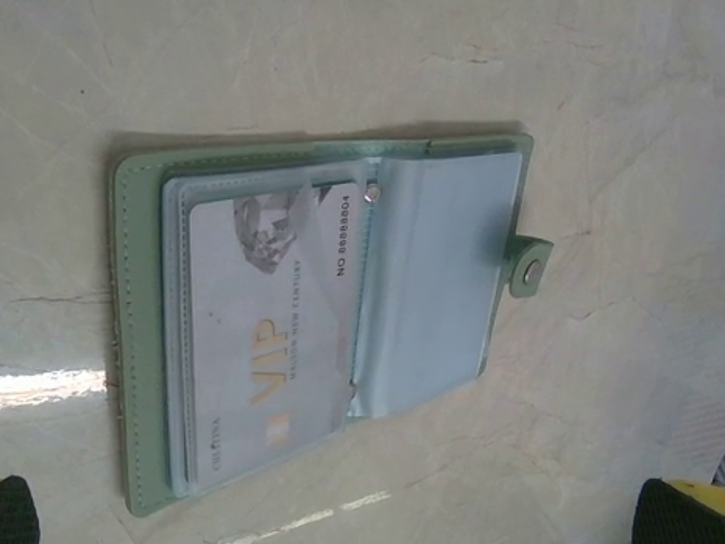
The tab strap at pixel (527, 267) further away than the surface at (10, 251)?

Yes.

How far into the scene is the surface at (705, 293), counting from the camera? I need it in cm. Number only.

44.7

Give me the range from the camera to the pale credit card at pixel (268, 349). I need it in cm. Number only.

17.5

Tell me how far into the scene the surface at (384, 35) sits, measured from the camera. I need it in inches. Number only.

7.0

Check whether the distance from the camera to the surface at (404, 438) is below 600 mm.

Yes.

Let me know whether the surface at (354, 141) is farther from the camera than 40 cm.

No.

